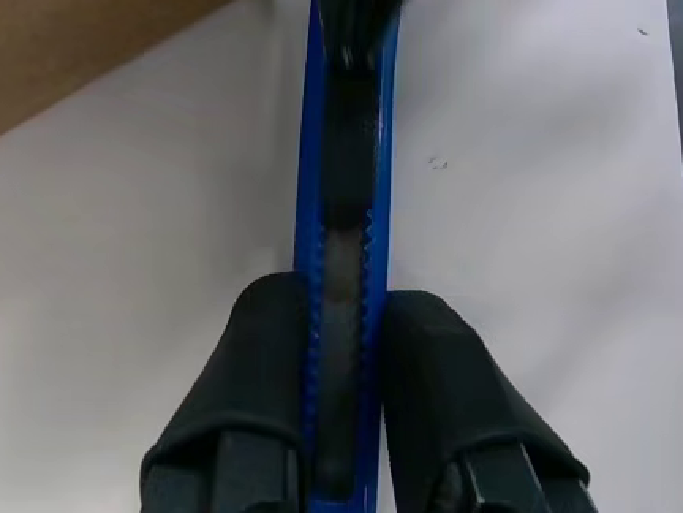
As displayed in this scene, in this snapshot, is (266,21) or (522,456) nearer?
(522,456)

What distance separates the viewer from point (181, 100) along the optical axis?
12.2cm

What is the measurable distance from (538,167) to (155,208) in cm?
7.3

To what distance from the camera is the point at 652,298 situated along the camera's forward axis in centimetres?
11.5

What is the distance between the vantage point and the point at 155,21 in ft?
0.39

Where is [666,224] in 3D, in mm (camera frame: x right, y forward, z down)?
(59, 118, -6)

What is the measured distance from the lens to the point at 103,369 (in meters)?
0.11

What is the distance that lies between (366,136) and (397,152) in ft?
0.06

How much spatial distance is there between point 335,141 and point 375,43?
16 millimetres

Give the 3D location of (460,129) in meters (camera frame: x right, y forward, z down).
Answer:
(0.022, 0.120, -0.024)

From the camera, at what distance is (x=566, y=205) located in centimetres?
11.8

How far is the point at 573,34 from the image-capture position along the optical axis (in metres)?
0.13

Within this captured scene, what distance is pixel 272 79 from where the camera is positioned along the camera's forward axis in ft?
0.40

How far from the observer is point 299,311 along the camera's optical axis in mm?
87

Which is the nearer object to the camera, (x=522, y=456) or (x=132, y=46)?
(x=522, y=456)

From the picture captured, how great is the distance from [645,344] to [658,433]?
1.5 cm

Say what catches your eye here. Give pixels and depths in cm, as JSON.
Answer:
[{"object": "slim blue pen-shaped cutter", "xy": [342, 193], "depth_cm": 10.1}]

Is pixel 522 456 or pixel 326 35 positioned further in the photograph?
pixel 326 35
